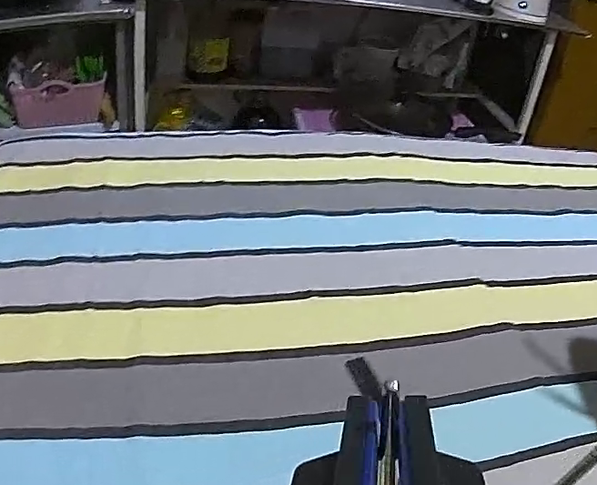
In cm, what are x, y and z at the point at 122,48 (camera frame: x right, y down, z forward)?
(-38.0, -40.3, 108.6)

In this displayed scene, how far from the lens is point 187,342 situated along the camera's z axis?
0.353 metres

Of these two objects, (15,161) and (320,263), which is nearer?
(320,263)

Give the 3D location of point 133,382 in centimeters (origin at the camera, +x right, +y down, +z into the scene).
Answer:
(-10.2, 8.3, 32.3)

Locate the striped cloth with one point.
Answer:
(251,321)

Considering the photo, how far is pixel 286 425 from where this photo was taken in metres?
0.310

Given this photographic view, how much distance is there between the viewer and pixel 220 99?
1.555 metres

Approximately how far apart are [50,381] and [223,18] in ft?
4.194

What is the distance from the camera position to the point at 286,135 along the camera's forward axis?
0.594m

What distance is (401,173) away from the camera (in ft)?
1.809

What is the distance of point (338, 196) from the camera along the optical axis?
50.6 centimetres

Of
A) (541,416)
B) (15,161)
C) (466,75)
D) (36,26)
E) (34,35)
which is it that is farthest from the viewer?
(466,75)

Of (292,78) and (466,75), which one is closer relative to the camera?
(292,78)

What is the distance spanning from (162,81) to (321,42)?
1.480 ft

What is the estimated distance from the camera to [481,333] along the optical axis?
0.376 meters

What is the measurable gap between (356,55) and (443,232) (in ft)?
3.830

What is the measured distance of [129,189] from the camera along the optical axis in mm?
486

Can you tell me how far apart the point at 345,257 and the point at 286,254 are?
1.82 inches

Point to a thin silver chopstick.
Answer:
[390, 456]
